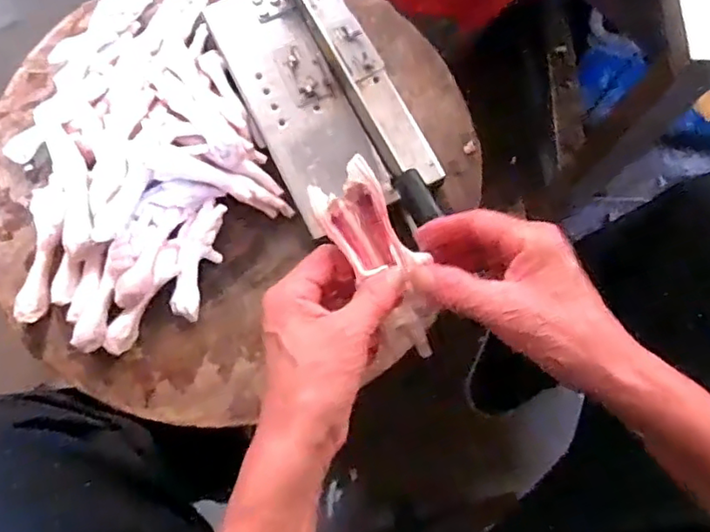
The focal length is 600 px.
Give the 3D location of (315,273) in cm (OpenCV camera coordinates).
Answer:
(-2.3, 0.4, 36.6)

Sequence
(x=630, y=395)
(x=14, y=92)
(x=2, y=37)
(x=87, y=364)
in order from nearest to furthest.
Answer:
(x=630, y=395)
(x=87, y=364)
(x=14, y=92)
(x=2, y=37)

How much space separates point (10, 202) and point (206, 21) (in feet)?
0.808

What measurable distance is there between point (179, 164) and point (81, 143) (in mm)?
94

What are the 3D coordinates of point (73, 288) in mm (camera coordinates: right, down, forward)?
(-240, 17, 521)

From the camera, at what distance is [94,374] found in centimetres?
51.7

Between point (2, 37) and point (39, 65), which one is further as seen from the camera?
point (2, 37)

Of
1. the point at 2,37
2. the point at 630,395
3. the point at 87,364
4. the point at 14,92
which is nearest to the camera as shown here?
the point at 630,395

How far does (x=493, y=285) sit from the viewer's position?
34.1 cm

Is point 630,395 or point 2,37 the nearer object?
point 630,395

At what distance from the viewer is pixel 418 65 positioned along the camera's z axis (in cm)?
56.9

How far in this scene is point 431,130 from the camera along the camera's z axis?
56.6 cm

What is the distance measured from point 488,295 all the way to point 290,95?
29.4 centimetres

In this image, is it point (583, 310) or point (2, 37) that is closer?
point (583, 310)

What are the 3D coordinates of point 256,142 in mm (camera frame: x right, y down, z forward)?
(-91, -116, 548)

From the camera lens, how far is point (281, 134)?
523 mm

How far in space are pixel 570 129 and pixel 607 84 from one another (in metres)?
0.075

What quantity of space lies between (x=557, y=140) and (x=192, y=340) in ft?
1.818

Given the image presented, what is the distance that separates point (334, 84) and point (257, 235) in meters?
0.155

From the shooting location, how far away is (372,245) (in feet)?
1.235

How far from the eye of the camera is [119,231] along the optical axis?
19.72 inches

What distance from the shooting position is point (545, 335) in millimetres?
322

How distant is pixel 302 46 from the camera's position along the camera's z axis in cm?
53.9
